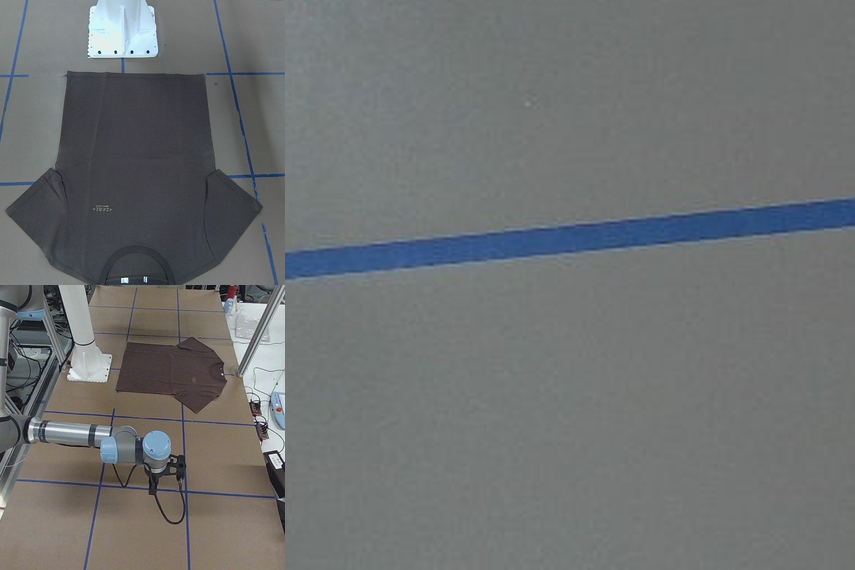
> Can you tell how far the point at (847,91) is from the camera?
14.4 in
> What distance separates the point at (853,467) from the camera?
13.7 in
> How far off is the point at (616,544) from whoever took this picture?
14.4 in
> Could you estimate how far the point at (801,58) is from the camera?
14.6 in
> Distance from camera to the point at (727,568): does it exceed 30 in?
no
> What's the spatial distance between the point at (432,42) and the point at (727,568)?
8.8 in
